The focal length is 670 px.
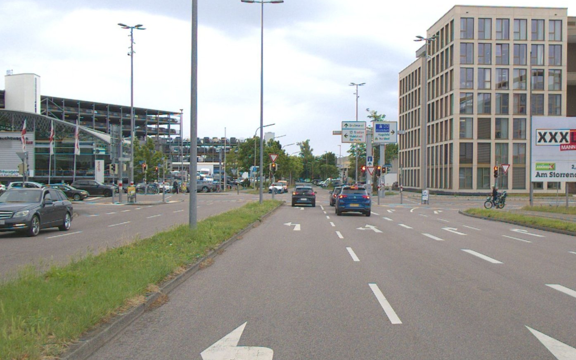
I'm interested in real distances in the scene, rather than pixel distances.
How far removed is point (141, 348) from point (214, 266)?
234 inches

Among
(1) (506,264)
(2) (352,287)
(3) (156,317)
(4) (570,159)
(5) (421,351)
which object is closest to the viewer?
(5) (421,351)

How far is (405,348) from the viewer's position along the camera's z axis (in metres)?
6.28

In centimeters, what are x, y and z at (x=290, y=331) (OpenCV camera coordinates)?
(3, 152, 700)

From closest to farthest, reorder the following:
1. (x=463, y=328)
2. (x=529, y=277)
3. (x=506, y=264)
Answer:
(x=463, y=328) < (x=529, y=277) < (x=506, y=264)

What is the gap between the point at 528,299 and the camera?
909 centimetres

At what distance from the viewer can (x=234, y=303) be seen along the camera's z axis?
8627 mm

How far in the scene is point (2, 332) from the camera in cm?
592

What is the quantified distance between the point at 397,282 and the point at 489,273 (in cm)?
226

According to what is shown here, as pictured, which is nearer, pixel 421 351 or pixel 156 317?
pixel 421 351

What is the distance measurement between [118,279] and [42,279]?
96 centimetres

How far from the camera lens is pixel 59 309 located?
7.17 meters

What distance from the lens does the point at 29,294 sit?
7.71 m

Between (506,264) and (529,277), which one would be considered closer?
(529,277)

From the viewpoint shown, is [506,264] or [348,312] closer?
[348,312]

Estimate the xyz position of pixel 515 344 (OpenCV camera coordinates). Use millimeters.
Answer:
(2245, 1554, 6479)

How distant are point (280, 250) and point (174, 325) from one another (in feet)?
26.3

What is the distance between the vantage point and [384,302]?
28.7ft

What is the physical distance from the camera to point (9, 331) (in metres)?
6.00

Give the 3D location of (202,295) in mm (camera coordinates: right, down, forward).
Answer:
(-1175, 1512, 9174)

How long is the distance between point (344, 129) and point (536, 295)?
47427mm

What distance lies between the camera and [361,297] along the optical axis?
9.15 meters

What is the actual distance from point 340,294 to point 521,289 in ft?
9.48
